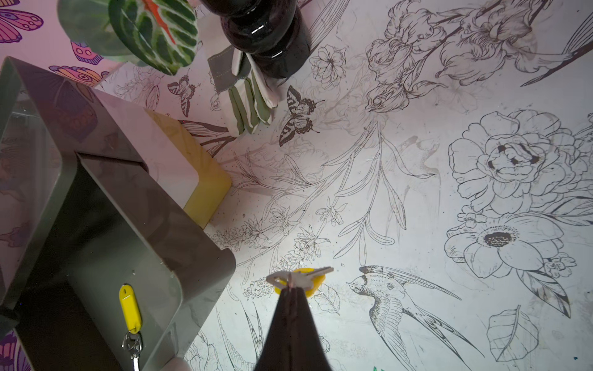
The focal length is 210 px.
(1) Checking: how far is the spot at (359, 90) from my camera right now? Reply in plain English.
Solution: 294mm, roughly.
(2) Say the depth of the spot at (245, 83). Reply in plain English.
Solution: About 355mm from the camera.
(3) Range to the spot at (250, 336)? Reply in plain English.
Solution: It's 336mm away.
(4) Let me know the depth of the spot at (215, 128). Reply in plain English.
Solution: Looks like 393mm.
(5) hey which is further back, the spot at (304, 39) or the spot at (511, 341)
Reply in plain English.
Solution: The spot at (304, 39) is farther.
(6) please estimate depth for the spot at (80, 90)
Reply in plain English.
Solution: Somewhere near 267mm.
